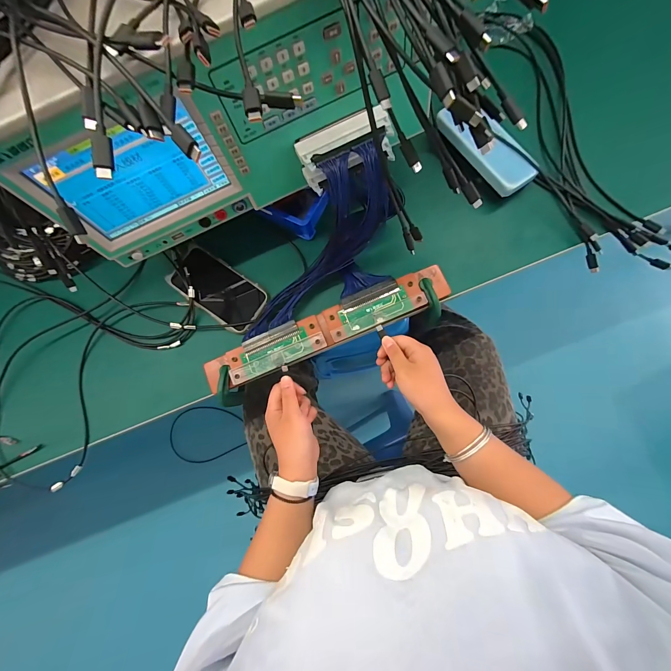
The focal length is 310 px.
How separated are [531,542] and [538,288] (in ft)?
4.817

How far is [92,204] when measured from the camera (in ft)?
1.028

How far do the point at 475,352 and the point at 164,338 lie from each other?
1.818 feet

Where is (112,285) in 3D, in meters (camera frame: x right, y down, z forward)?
(-0.341, -0.077, 0.468)

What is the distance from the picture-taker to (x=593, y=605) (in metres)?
0.200

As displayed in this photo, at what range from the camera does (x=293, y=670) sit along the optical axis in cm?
20.9

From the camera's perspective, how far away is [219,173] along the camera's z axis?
1.100 feet

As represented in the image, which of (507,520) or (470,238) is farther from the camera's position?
(470,238)

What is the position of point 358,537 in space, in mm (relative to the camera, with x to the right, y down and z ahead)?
(21, 182, 276)

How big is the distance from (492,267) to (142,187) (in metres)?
0.471

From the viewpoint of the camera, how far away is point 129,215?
338 mm

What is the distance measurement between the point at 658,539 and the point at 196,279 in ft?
2.494

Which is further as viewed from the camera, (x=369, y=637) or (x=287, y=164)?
(x=287, y=164)

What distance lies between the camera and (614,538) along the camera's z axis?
28.5 centimetres

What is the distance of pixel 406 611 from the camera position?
0.217 m

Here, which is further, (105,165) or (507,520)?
(507,520)

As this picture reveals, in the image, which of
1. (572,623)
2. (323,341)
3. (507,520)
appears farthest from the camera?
(323,341)

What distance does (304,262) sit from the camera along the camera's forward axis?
1.506 feet

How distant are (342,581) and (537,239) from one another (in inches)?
19.50

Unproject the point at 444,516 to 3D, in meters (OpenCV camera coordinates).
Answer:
(0.096, 0.160, 0.271)

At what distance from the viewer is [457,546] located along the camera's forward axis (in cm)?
24.5

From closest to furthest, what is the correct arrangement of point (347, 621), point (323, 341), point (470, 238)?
1. point (347, 621)
2. point (323, 341)
3. point (470, 238)

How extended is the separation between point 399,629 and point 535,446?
1.741m
